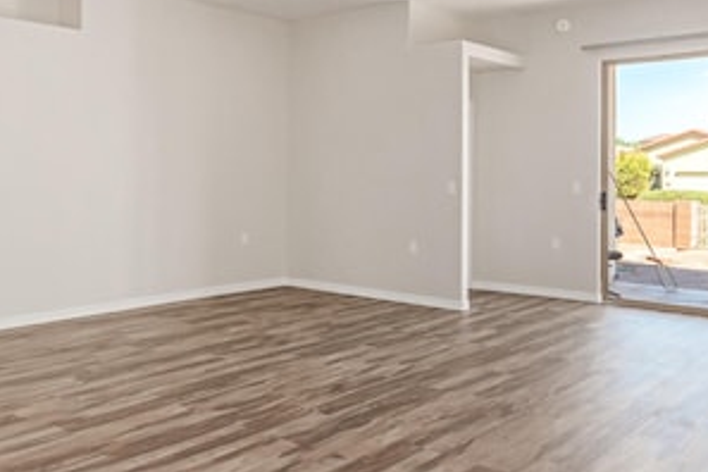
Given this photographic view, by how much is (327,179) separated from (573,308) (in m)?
2.86

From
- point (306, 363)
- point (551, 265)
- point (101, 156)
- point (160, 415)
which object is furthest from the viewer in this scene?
point (551, 265)

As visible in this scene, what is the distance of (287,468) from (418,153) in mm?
4658

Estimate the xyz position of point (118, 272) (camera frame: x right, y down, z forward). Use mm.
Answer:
(-2239, 339, 6981)

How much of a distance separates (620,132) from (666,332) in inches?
88.4

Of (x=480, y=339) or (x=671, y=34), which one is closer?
(x=480, y=339)

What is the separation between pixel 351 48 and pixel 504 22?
5.60 ft

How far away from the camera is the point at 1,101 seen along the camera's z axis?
234 inches

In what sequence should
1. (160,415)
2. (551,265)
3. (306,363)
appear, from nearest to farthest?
(160,415)
(306,363)
(551,265)

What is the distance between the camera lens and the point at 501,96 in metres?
8.20

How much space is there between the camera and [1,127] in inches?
235

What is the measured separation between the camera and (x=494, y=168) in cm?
836

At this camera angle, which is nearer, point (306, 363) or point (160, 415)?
point (160, 415)

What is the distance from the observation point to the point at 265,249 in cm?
847

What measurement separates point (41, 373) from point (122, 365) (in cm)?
51

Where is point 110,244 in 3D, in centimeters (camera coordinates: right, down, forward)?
(-228, 7, 689)

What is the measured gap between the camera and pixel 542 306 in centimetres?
752

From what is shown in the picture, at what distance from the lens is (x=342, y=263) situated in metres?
8.24

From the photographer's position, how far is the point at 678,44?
713cm

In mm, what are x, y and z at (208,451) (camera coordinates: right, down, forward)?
(-687, 993, 3553)

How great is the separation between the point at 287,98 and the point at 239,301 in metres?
2.50

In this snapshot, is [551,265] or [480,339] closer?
[480,339]

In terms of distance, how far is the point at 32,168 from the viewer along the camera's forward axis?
20.4ft
